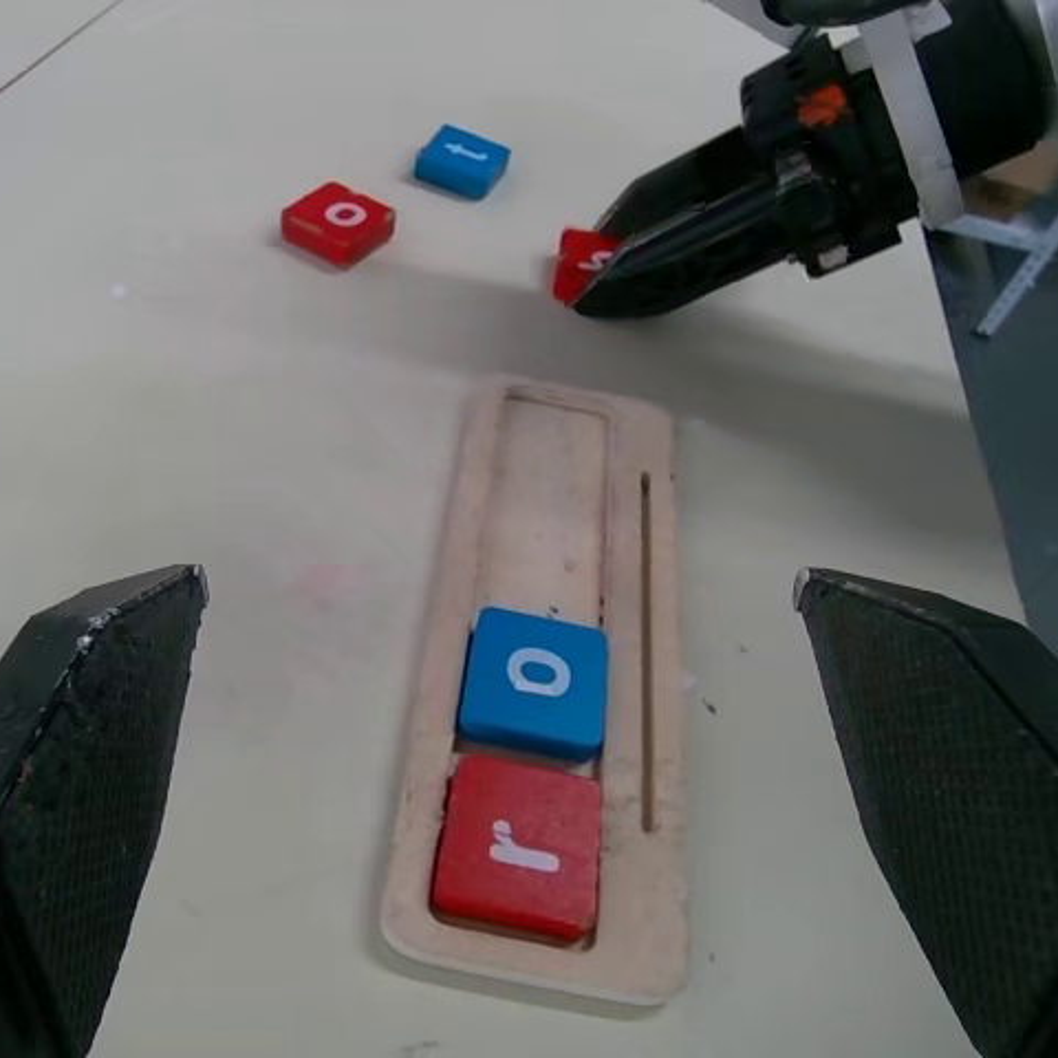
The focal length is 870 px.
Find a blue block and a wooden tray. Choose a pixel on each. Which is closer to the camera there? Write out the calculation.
Blue block: at (538, 673), depth ≈ 18.1 cm
Wooden tray: at (558, 530), depth ≈ 21.5 cm
Depths: 18.1 < 21.5
Closer to the camera: blue block
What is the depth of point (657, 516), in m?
0.221
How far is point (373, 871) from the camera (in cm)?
15.5
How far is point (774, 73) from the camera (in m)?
0.244
